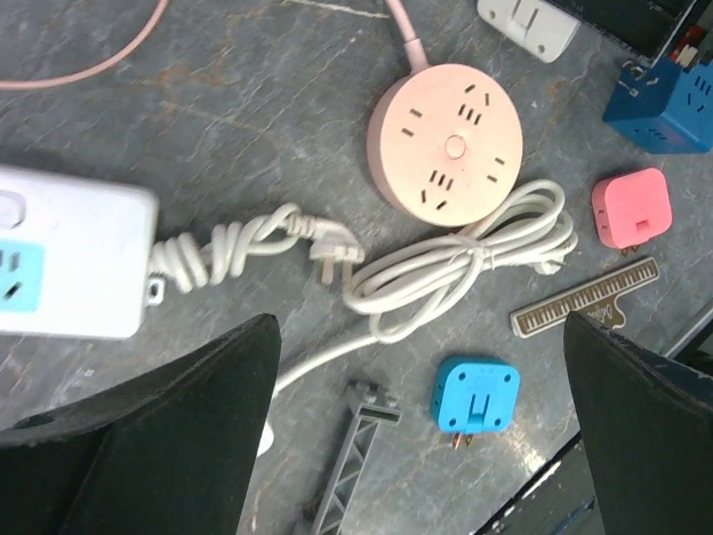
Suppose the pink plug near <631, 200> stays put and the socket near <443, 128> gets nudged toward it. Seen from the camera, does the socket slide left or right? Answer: right
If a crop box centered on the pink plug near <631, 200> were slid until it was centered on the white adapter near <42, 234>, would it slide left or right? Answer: left
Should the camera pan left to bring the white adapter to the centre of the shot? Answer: yes
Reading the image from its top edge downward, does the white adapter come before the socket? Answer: no
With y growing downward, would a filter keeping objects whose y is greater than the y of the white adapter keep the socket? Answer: no
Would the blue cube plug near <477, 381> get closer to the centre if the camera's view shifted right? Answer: yes
